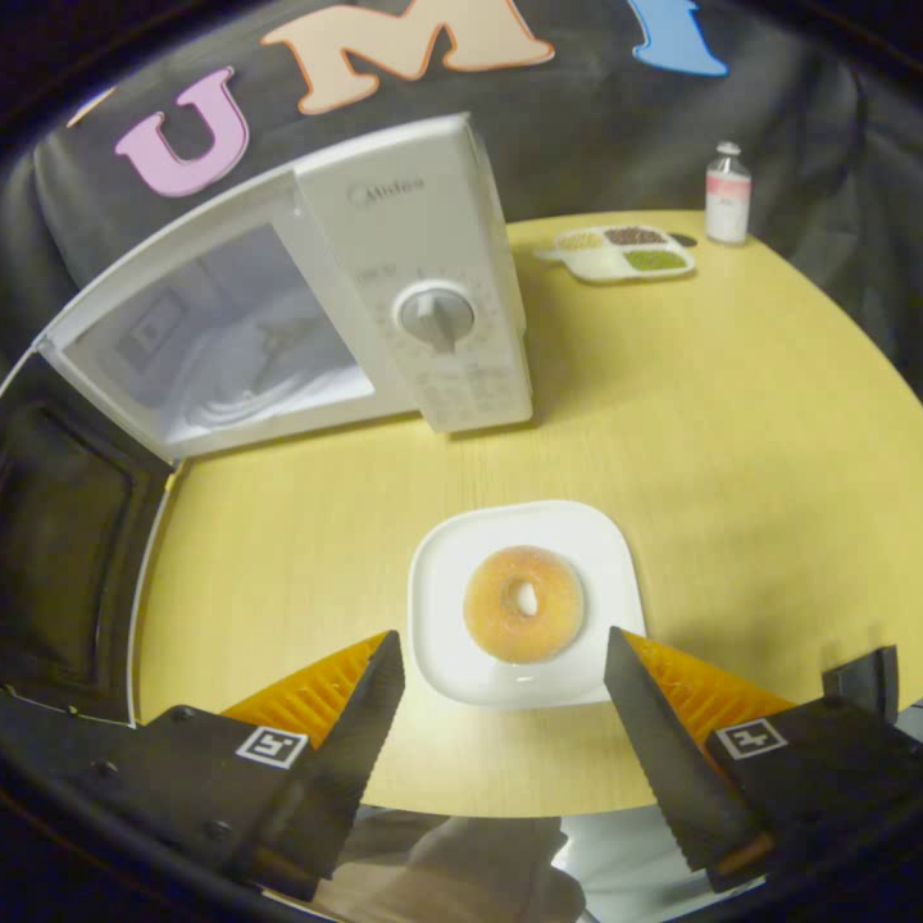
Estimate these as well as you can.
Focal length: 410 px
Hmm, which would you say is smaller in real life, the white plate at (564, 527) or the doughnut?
doughnut
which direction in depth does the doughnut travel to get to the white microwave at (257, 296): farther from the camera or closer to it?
farther
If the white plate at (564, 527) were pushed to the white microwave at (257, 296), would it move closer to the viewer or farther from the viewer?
farther
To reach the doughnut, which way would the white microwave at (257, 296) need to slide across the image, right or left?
right
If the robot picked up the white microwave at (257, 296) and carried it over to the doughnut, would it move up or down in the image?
down
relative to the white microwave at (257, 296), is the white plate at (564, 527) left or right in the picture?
right
